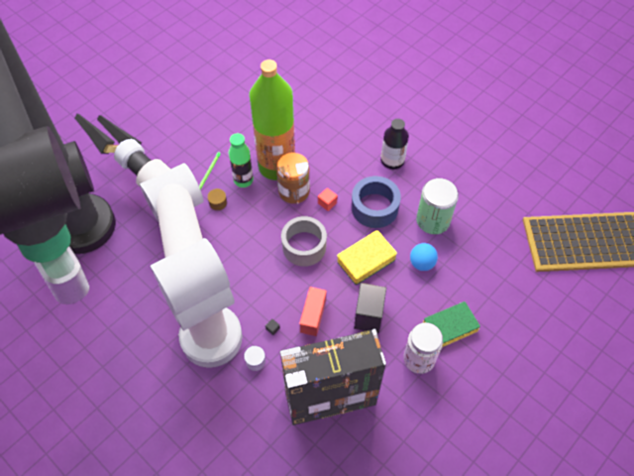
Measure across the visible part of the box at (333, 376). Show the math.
Actual span ≈ 16.5 cm
Edge pixels: (285, 388), (385, 365)
Span in the image = √((385 - 285)² + (388 - 365)²) = 103 px
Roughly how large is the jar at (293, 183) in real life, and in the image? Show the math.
Actual span ≈ 11.3 cm
Edge pixels: (293, 153), (293, 203)
Span in the image = 203 - 153 = 50 px
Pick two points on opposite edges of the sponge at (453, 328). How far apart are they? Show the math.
Actual span ≈ 6.3 cm
Edge pixels: (445, 310), (458, 339)
Span in the image = √((458 - 445)² + (339 - 310)²) = 32 px
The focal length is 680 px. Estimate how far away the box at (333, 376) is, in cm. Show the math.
Depth = focal length · actual span / span in the image = 680 · 16.5 / 103 = 108.9 cm
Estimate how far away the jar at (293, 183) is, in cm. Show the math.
Depth = focal length · actual span / span in the image = 680 · 11.3 / 50 = 153.7 cm
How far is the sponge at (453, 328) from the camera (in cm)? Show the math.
Depth = focal length · actual span / span in the image = 680 · 6.3 / 32 = 133.9 cm
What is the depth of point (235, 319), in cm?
132.6
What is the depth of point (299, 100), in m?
1.669
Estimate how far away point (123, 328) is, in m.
1.354
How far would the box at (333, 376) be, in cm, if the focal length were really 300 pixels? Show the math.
Depth = focal length · actual span / span in the image = 300 · 16.5 / 103 = 48.1 cm
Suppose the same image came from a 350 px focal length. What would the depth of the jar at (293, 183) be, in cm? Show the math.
Depth = focal length · actual span / span in the image = 350 · 11.3 / 50 = 79.1 cm
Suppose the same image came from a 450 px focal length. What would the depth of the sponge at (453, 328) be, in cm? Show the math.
Depth = focal length · actual span / span in the image = 450 · 6.3 / 32 = 88.6 cm
